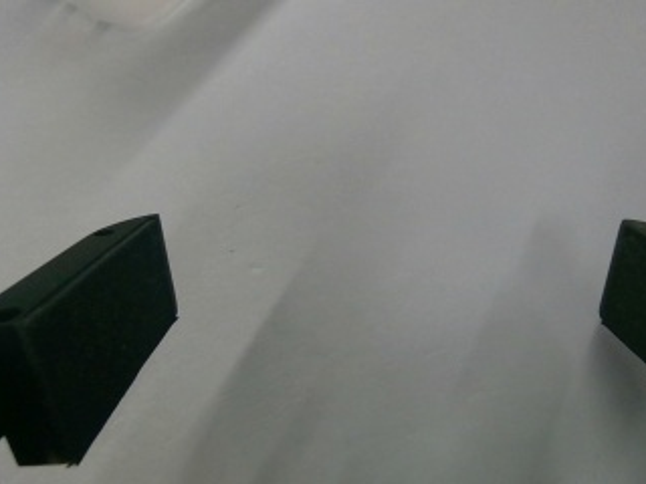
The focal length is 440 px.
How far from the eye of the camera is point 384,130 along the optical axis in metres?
0.14

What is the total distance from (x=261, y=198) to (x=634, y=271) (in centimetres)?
10.3

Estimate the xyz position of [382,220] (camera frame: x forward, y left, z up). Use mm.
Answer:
(129, -18, 6)

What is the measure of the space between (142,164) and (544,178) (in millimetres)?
133

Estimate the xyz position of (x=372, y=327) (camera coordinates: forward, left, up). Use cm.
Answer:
(11.7, -1.4, -2.3)

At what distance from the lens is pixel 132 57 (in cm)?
18.3

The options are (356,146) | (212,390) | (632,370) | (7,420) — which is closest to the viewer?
(7,420)

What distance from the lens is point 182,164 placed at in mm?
155

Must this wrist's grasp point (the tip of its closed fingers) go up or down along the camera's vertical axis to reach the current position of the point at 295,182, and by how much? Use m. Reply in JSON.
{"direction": "up", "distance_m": 0.021}

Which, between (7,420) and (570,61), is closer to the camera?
(7,420)

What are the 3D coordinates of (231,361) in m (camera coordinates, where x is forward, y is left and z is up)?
(0.123, 0.025, -0.033)

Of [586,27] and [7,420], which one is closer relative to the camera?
[7,420]

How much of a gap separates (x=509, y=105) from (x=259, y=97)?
0.282 feet

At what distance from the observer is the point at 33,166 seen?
17.1cm

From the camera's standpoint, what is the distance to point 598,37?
0.450ft

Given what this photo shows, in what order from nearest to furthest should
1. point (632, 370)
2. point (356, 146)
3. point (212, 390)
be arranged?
point (632, 370) < point (212, 390) < point (356, 146)

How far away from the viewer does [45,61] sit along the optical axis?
0.640 ft

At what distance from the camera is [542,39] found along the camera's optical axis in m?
0.14

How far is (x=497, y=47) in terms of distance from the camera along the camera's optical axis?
145mm

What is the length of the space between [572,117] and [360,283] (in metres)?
0.08

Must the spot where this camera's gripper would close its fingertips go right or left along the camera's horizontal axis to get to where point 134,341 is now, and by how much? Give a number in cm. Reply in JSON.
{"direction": "left", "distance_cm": 5.3}

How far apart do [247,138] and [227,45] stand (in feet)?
0.16

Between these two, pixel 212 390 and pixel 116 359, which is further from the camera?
pixel 212 390

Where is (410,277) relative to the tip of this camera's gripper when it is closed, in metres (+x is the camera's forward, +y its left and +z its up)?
(0.010, -0.006, -0.008)

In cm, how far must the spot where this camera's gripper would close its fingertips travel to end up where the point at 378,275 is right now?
1.5

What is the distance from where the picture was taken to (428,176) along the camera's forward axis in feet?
0.43

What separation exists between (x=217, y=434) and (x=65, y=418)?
0.187ft
